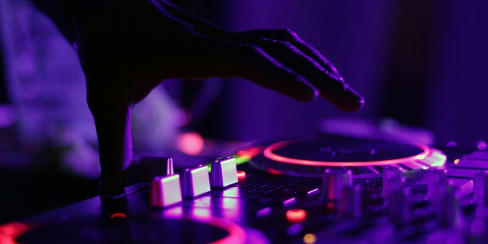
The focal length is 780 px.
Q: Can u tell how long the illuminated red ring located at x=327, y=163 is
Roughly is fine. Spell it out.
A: one hundred thirty-eight millimetres
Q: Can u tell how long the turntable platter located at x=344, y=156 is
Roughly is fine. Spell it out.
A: one hundred sixty-four millimetres
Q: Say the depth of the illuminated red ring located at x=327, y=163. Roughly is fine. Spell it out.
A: six hundred thirty-three millimetres
